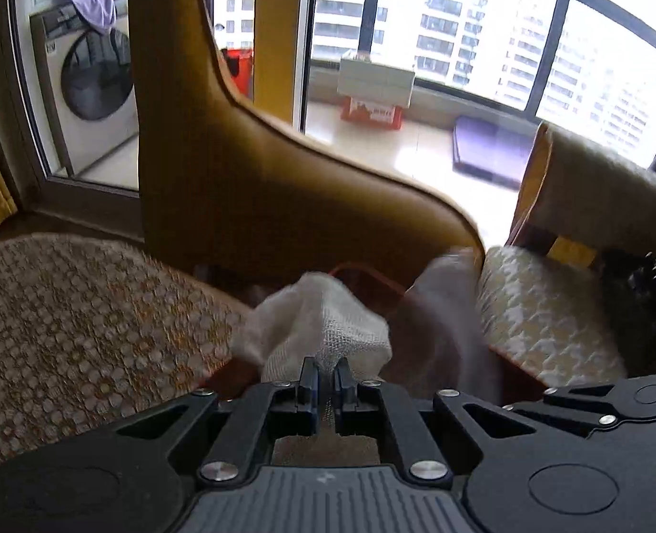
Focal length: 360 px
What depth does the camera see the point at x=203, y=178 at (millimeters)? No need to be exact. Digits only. 530
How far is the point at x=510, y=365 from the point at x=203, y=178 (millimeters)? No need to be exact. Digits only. 499
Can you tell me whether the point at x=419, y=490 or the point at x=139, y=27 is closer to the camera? point at x=419, y=490
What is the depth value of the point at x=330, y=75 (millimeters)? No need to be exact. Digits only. 1901
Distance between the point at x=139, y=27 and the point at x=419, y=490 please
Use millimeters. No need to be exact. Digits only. 619
